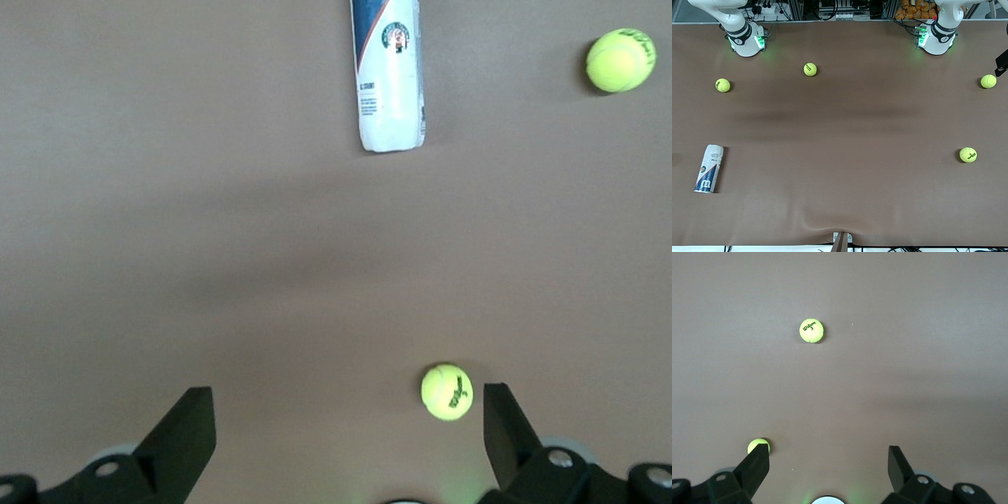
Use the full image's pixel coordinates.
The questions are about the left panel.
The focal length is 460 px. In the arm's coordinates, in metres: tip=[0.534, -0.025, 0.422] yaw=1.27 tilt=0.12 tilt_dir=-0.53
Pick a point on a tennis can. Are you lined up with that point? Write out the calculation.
Tennis can: at (385, 45)
Spot straight below the gripper: (376, 196)
Error right in the image ~ 0.012 m
Error up in the image ~ 0.167 m
Image right, in the arm's axes = (cos(yaw), sin(yaw)) = (cos(1.27), sin(1.27)) = (0.296, 0.955)
Image up, in the arm's axes = (-sin(yaw), cos(yaw)) = (-0.955, 0.296)
Move = error right * image right + error up * image up = 0.012 * (0.296, 0.955) + 0.167 * (-0.955, 0.296) = (-0.156, 0.061) m
New position = tip + move = (0.534, -0.025) + (-0.156, 0.061) = (0.378, 0.036) m
Distance to move = sqrt((-0.156)**2 + 0.061**2) = 0.168 m
Lined up (within 0.02 m)? 0.168 >= 0.02, so no
